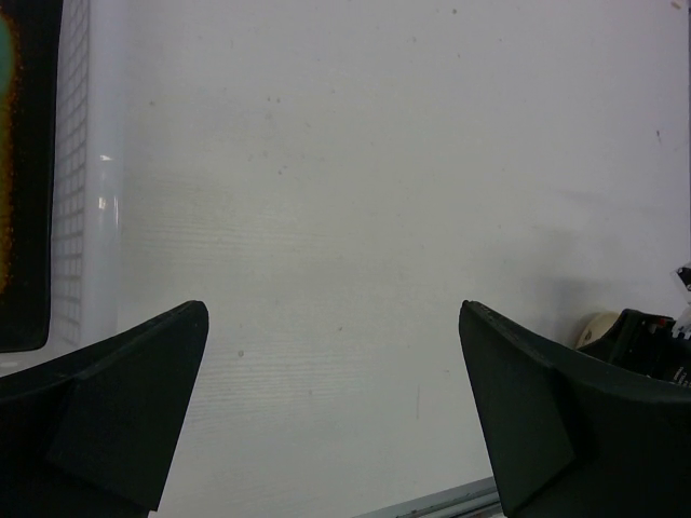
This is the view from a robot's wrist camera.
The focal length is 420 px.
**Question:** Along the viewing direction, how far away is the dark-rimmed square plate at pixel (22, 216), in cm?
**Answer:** 21.4 cm

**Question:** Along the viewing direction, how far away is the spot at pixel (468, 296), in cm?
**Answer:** 42.5 cm

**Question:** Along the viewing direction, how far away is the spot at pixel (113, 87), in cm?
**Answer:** 18.2 cm

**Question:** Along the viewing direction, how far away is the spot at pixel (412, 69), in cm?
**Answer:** 39.5 cm

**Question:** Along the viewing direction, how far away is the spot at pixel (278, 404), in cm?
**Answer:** 32.6 cm

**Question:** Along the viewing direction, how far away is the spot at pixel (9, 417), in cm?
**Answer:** 6.4 cm

